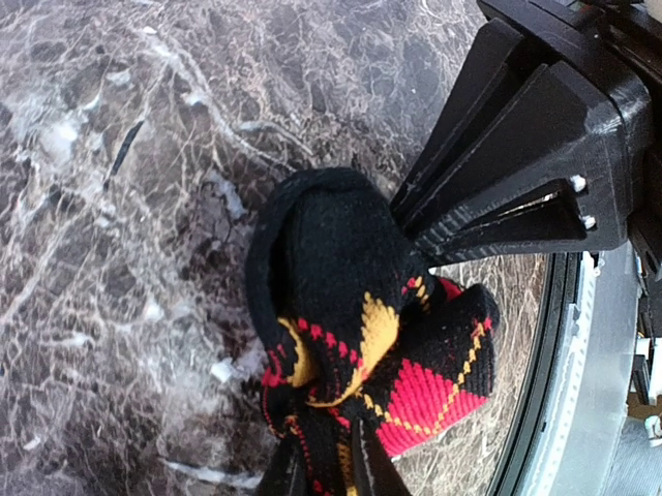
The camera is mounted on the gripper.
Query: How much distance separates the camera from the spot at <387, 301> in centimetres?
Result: Approx. 8.7 cm
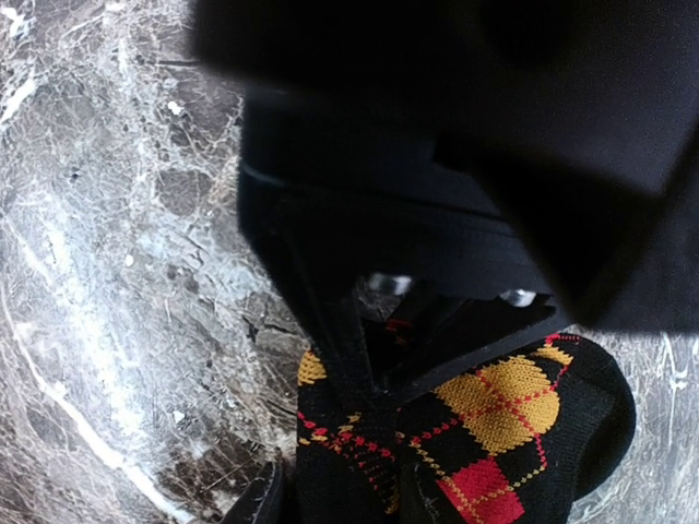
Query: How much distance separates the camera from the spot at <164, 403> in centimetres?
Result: Approx. 8.7 cm
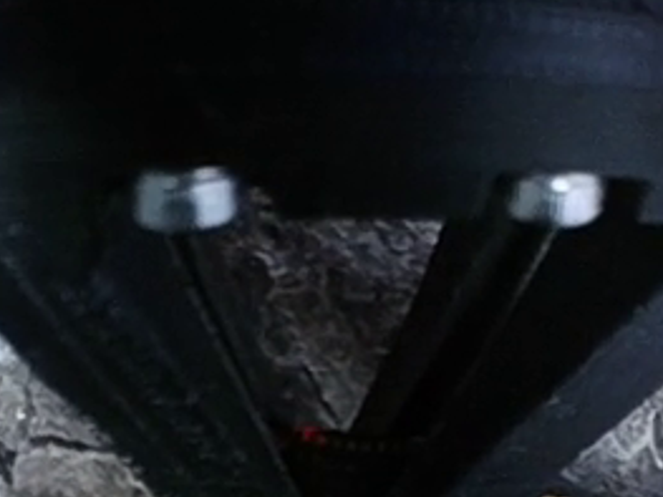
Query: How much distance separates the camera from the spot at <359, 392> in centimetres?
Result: Approx. 9.6 cm
